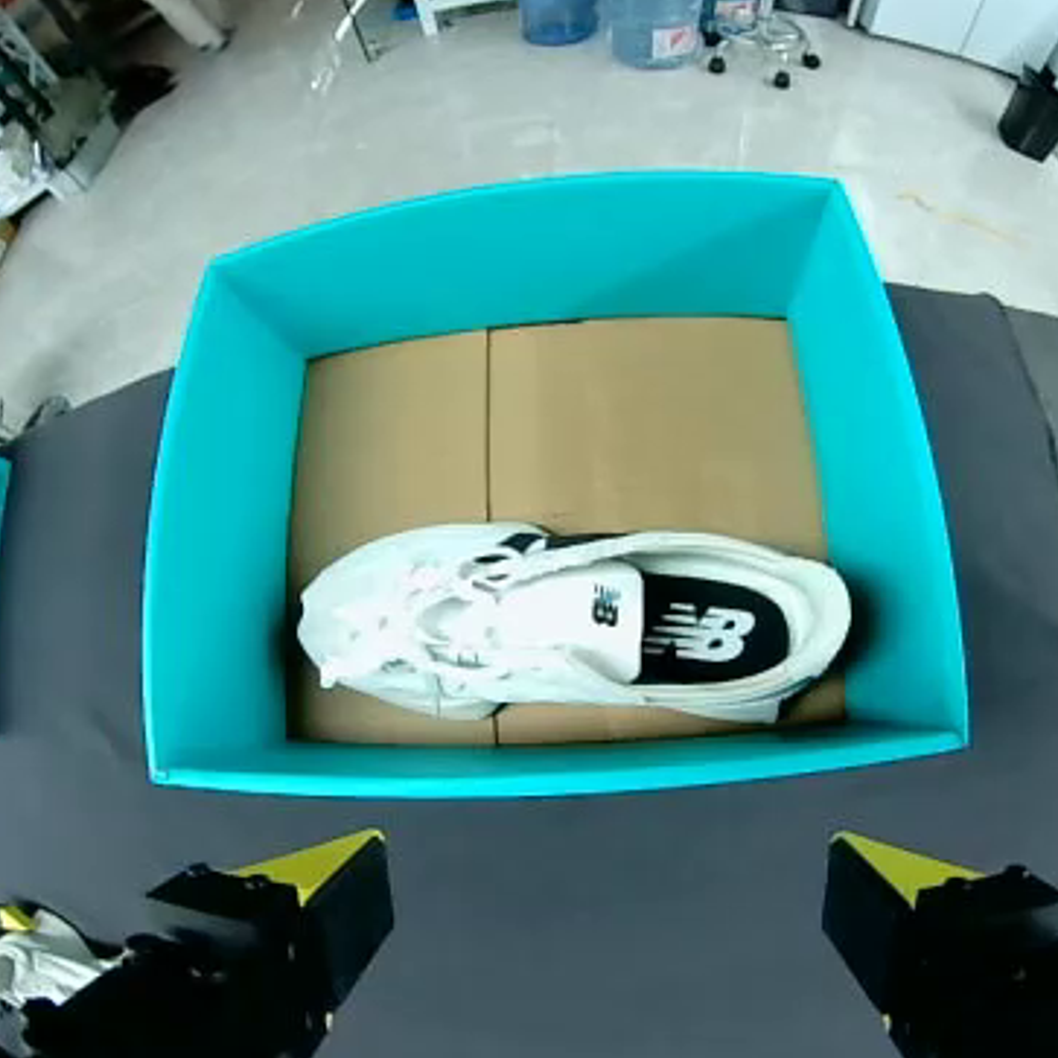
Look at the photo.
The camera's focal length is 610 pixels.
### If this photo were flipped upside down, would the shoebox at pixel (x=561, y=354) appear below the sneaker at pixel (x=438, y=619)?
Yes.

### Working up from the photo's lower edge, would the shoebox be met later than the black insole?
Yes.

### Does moving the black insole a short way to the right in the image take it farther from the sneaker?
Yes.

### Suppose a caption reads 'the black insole appears on the right side of the sneaker'. Is the caption in error?
No.

